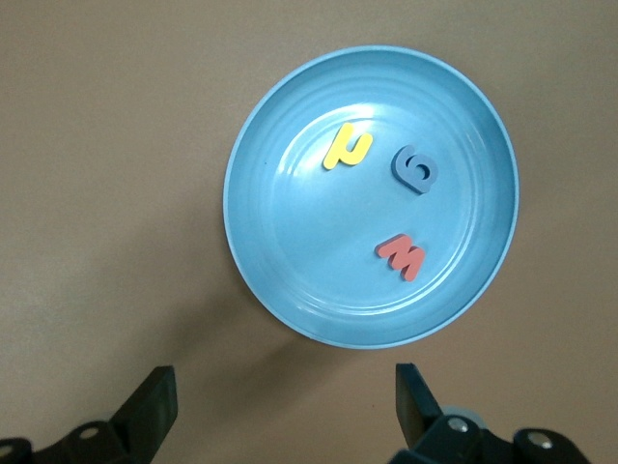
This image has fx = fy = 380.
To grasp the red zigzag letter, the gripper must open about 2.1 cm.
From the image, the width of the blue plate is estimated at 19.5 cm.
